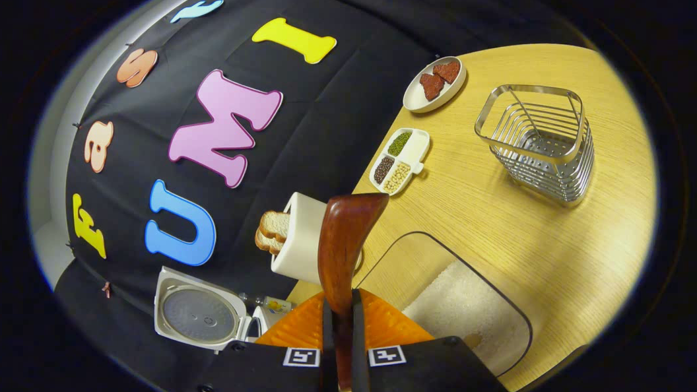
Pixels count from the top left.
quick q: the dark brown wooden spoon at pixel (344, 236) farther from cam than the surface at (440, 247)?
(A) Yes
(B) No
B
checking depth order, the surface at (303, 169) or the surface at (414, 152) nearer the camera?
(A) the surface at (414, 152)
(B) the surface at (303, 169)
A
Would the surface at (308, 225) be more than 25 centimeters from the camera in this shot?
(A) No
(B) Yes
B
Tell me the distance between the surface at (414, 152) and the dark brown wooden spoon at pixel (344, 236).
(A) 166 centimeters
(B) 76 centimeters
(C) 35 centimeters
C
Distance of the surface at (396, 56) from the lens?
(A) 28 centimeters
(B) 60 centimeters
B
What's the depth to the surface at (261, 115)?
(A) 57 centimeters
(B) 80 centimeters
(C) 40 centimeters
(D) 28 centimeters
A
